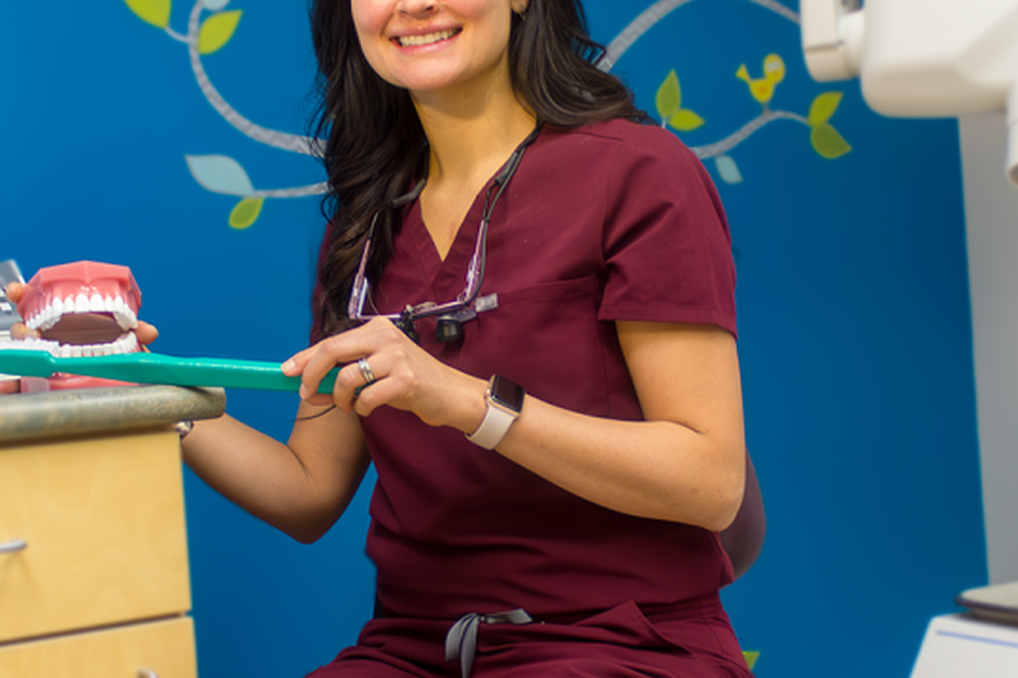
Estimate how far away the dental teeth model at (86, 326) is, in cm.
113.2
